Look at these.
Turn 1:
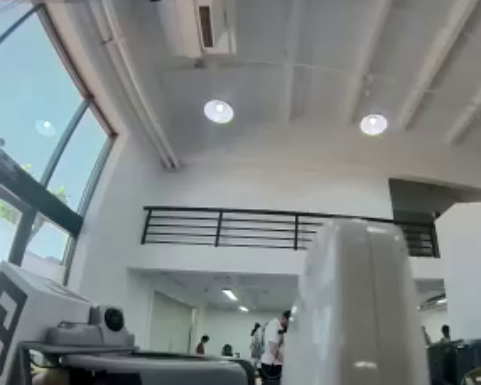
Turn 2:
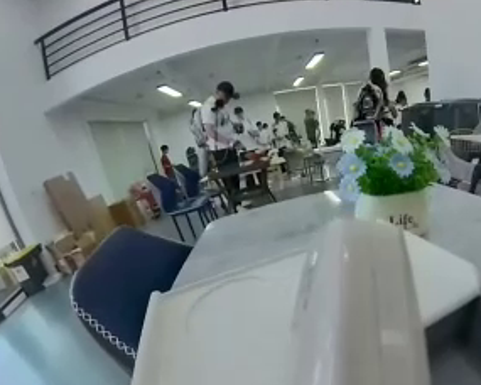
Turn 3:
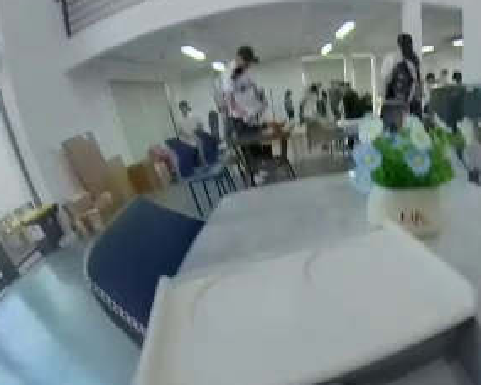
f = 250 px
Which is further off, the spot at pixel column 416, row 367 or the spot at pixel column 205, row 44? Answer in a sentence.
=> My answer is the spot at pixel column 205, row 44.
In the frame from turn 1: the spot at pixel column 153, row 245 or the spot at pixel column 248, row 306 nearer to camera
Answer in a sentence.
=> The spot at pixel column 153, row 245 is the nearer one.
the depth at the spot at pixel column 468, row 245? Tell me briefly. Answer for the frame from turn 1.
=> Looks like 3.27 meters.
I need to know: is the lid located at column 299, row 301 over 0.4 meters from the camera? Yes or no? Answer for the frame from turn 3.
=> no
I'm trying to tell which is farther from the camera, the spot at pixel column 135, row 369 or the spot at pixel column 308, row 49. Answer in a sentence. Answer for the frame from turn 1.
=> That would be the spot at pixel column 308, row 49.
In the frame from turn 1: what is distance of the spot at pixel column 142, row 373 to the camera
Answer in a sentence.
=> That's 0.11 meters.
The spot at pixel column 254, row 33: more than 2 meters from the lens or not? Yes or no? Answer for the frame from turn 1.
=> yes
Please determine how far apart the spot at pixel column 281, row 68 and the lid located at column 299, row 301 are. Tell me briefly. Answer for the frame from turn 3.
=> Straight line: 5.52 meters.
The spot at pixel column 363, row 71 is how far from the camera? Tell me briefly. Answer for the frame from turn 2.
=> About 4.64 meters.
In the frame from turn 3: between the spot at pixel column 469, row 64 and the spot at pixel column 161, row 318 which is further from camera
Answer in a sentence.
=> That would be the spot at pixel column 469, row 64.
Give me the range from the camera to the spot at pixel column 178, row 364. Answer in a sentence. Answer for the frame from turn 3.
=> It's about 0.16 meters away.
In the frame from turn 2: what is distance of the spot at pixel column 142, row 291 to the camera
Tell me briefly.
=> Maybe 0.41 meters.
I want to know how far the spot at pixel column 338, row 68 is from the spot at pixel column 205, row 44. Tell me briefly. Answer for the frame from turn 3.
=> Somewhere around 2.50 meters.
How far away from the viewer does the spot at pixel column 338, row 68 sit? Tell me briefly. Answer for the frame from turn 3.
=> Approximately 4.72 meters.
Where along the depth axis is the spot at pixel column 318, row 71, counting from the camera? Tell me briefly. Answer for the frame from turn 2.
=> Looks like 4.91 meters.
